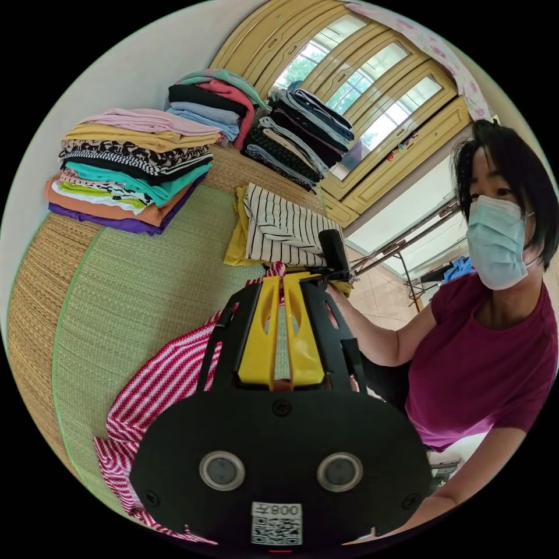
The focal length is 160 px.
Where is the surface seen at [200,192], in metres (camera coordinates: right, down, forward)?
(-0.363, -0.412, 0.611)

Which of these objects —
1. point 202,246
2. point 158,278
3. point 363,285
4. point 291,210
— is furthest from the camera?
point 363,285

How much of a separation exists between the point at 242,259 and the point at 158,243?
11.68 inches

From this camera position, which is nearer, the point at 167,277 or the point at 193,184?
the point at 167,277

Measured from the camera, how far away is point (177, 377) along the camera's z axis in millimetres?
337

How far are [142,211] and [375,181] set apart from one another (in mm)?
2303

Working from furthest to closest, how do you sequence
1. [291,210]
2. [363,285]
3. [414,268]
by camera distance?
[414,268] → [363,285] → [291,210]

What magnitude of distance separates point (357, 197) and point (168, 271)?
7.286 ft

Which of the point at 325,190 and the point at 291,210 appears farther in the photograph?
the point at 325,190

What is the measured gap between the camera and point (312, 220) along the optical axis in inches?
29.58

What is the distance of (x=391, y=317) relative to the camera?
260.7 cm

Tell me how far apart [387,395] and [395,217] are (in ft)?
8.196

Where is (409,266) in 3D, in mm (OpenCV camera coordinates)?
(3023, -434, 3156)

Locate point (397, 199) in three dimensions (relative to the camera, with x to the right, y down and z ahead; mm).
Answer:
(1633, -1200, 1776)

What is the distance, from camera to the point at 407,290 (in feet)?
11.853

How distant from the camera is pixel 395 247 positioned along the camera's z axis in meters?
1.478

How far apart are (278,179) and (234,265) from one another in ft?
2.547

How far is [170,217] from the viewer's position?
1.577 feet

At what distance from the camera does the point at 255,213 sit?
556mm

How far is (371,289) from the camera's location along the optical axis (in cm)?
254.5

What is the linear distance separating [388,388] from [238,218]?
103.2cm

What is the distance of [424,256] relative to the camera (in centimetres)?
279.0

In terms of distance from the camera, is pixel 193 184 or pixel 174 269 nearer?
pixel 174 269
